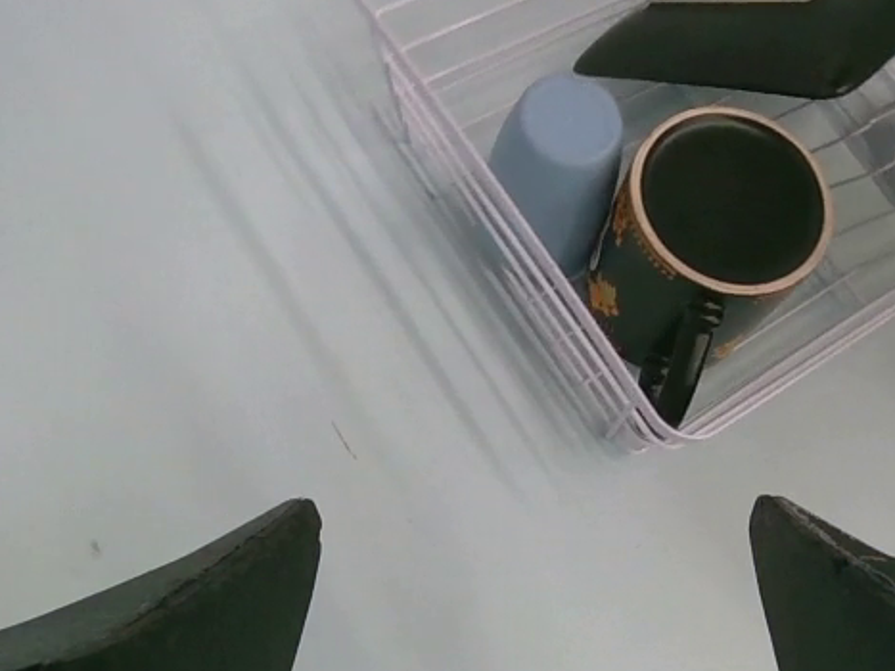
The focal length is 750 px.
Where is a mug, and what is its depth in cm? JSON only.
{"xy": [719, 223], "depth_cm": 35.0}
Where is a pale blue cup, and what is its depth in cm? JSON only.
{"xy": [558, 146], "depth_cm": 34.7}
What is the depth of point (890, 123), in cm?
55.0
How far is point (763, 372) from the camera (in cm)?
47.8
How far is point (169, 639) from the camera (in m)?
0.093
